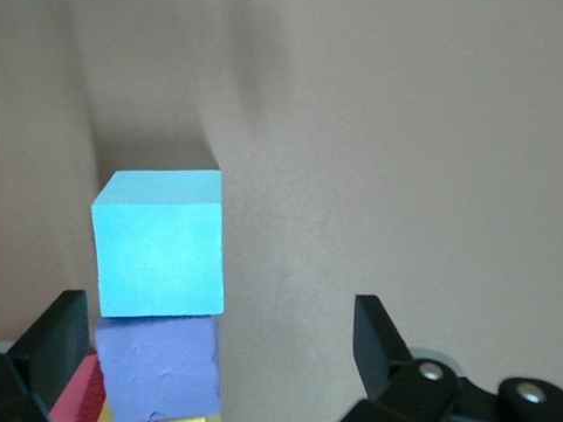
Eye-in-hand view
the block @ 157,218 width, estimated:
5 cm
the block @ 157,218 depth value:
19 cm
